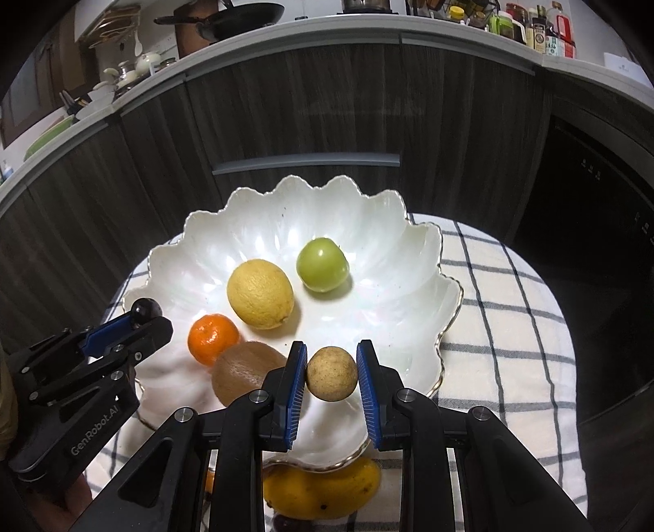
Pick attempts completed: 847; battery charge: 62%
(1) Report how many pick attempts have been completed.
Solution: 847 pick attempts have been completed.
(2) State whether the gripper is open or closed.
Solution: Partly open, around a round brown item
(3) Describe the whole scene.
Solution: A black two-jawed gripper reaches over a white scalloped bowl holding several round fruits or similar items. The bowl sits on a checked cloth in a kitchen with dark wood-grain cabinets. A pale counter behind it holds a pan, crockery and bottles.
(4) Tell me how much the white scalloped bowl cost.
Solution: Can't tell from the photo
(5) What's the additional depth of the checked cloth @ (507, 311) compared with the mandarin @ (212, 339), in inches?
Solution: Approximately 1.3 inches
